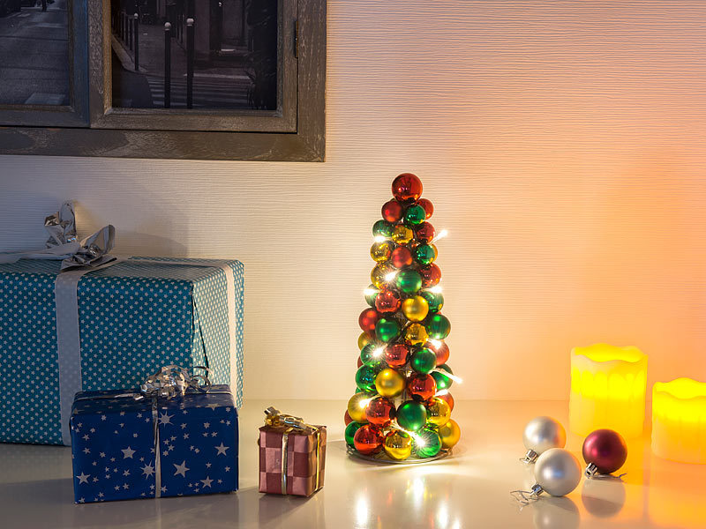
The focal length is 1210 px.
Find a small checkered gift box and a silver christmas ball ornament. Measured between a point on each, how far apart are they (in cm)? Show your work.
Small checkered gift box: at (290, 455), depth ≈ 121.5 cm
Silver christmas ball ornament: at (542, 436), depth ≈ 132.5 cm
Difference across the image ≈ 27.1 cm
Depth difference = 132.5 - 121.5 = 11.0 cm
Distance = sqrt(difference across the image^2 + depth difference^2) = sqrt(27.1^2 + 11.0^2) = 29.2 cm
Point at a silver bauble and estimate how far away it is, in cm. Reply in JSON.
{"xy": [558, 472], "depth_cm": 122.3}
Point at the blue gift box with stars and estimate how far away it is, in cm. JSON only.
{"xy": [153, 445], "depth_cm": 120.6}
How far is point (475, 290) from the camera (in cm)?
154.5
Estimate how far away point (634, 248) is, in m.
1.545
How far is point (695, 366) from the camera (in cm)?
156.5
